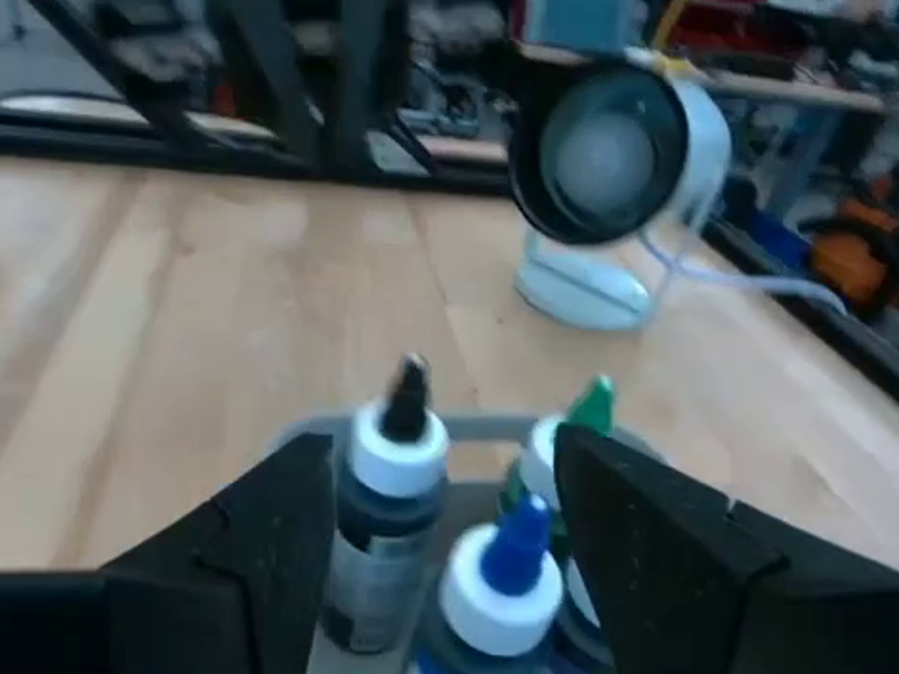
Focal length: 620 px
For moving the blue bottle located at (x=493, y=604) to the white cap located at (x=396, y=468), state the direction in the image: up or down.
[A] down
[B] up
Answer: [B] up
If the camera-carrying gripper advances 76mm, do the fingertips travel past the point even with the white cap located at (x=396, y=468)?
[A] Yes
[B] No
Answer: [A] Yes
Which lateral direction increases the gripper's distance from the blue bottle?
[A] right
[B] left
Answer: [B] left
